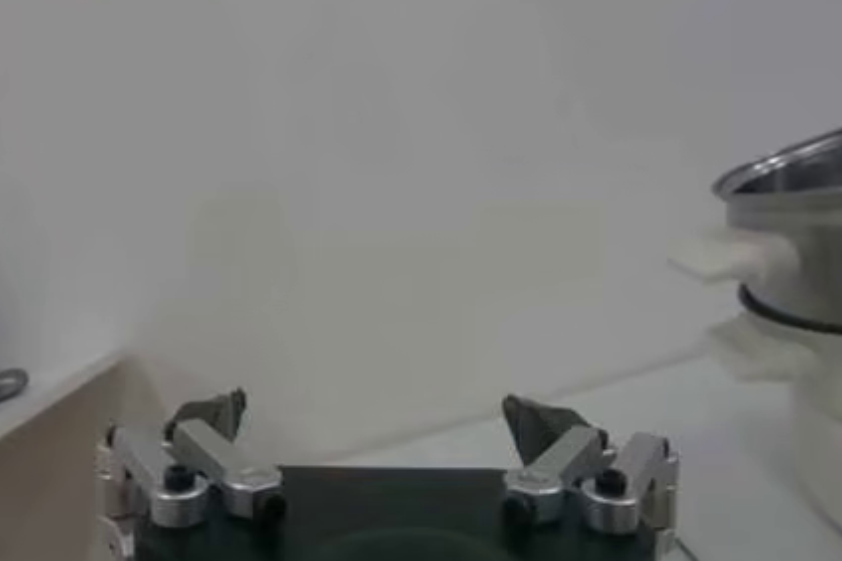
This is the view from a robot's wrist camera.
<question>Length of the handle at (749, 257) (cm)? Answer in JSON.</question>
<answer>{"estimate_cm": 6.4}</answer>
